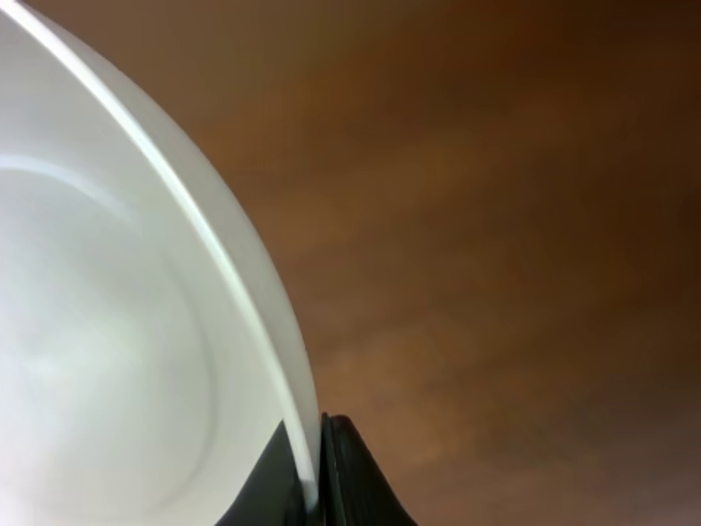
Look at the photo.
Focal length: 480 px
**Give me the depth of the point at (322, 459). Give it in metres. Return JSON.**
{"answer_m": 0.08}

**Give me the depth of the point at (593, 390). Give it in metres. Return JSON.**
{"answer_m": 0.35}

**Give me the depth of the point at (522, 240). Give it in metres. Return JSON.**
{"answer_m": 0.39}

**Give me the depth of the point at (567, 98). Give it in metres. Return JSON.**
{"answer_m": 0.43}

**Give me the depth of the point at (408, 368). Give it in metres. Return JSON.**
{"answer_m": 0.38}

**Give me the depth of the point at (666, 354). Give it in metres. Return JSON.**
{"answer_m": 0.35}

